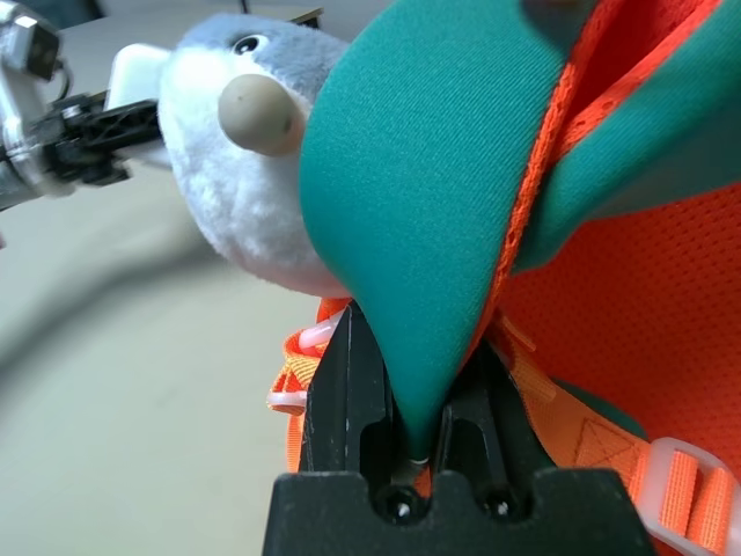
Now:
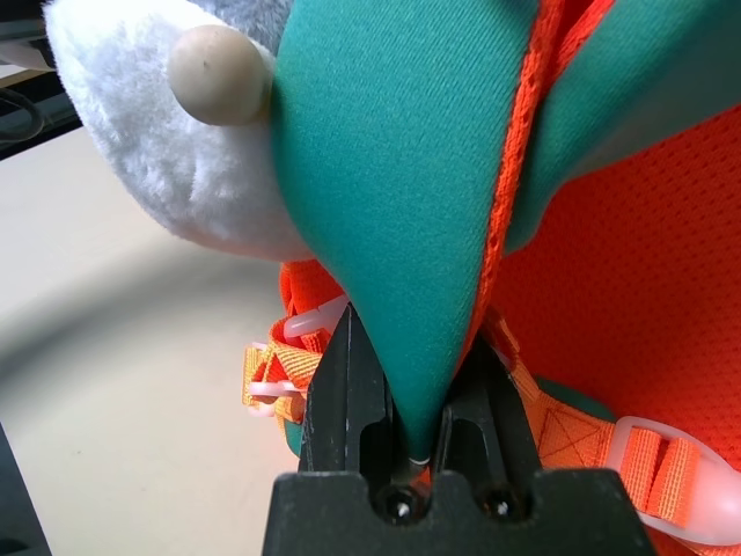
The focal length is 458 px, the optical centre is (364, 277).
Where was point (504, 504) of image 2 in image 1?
on the gripper
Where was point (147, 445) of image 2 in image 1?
[89, 520]
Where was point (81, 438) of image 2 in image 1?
[22, 517]
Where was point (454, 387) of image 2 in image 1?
on the gripper
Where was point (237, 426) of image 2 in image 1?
[179, 496]
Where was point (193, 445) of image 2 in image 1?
[135, 517]
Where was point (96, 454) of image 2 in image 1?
[36, 533]
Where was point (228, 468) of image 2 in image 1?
[167, 540]
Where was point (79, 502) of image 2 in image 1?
out of view
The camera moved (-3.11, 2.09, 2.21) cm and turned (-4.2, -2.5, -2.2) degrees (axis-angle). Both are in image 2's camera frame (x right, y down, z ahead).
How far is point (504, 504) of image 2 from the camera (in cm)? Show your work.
In image 1: it moves with the camera, so can't triangulate
Depth by eye ≈ 6.5 cm
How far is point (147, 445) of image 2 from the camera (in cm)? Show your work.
In image 1: (89, 520)
Lens distortion: small
Corrected for the turn = (89, 520) rotated by (4.2, 2.5, 2.2) degrees = (116, 464)
Parallax in x = 116 - 147 = -31 px
Pixels from centre = 116 - 364 = -248 px
Depth = (focal length × move right - pixels from centre × move ahead) / parallax = (458 × (-3.11) - (-248) × 2.21) / (-31) = (-1424.38 - (-548.08)) / (-31) = -876.3 / (-31) = 28.3 cm
